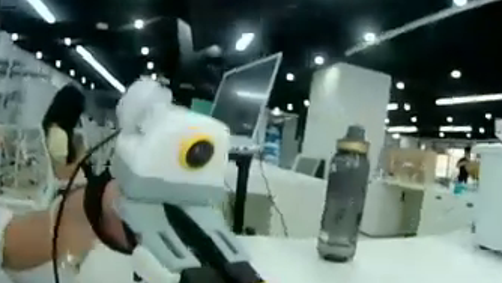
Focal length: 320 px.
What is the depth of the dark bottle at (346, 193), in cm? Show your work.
Actual size ≈ 7.2 cm
Edges: (326, 190), (366, 196)
Size in pixels = √((366 - 326)² + (196 - 190)²) = 40 px
Depth = focal length × actual size / size in pixels = 320 × 7.2 / 40 = 57.6 cm
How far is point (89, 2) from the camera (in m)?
3.53
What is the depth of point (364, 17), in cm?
395.1
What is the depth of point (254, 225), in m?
2.19
